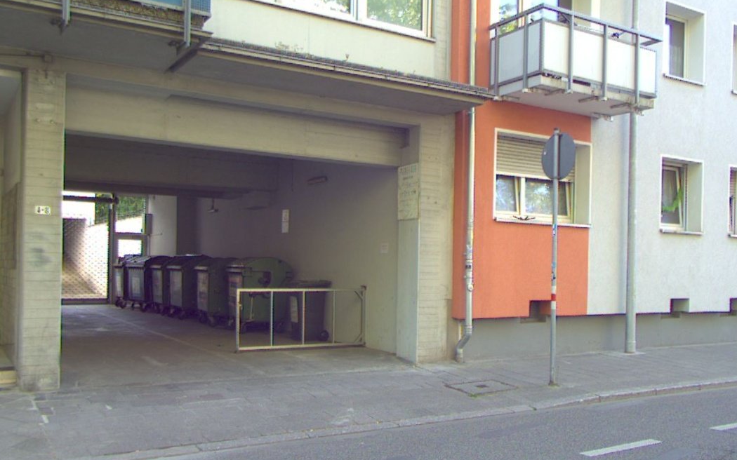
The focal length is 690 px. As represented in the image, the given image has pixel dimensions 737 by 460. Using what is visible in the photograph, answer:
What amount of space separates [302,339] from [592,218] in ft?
17.4

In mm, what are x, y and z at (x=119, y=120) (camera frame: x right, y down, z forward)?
(-3045, -1281, 8384)

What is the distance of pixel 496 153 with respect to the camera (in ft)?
36.7

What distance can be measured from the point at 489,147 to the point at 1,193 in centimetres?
709

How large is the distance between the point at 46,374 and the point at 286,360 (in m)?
3.06

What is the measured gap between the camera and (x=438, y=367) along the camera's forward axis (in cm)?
958

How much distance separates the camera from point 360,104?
9665 mm

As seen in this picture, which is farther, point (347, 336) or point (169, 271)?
point (169, 271)

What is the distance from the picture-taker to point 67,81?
8.06 m

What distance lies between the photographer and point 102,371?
8.12m

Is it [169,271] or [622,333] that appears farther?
[169,271]

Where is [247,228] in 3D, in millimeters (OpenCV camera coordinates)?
(-2789, -13, 15779)

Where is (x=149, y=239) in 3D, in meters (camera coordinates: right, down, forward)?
(-6.71, 0.28, 20.89)

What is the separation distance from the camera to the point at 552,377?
904 centimetres

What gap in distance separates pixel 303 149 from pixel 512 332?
441 cm

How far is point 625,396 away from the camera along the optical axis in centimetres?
837

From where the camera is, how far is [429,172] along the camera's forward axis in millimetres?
10229

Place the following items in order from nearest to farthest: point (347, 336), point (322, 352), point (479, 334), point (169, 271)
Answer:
point (322, 352)
point (479, 334)
point (347, 336)
point (169, 271)

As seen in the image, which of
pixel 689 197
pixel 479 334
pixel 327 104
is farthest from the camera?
pixel 689 197

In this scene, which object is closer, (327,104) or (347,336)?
(327,104)

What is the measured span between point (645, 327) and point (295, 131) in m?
7.56

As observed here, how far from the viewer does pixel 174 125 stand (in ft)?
28.8

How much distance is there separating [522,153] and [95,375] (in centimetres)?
731
